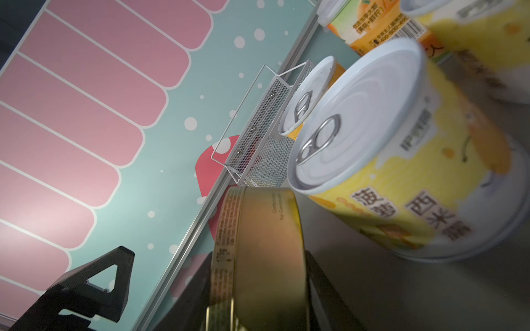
alignment move for the lid seen at 361,111 in inches? Return JSON. Positive means right and down. Answer: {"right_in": 1.7, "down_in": -2.7}
Robot, how far forward along the gripper's pointing direction is the lid seen at 361,111 from your fingertips in inches? Return JSON. Answer: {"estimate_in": 0.6}
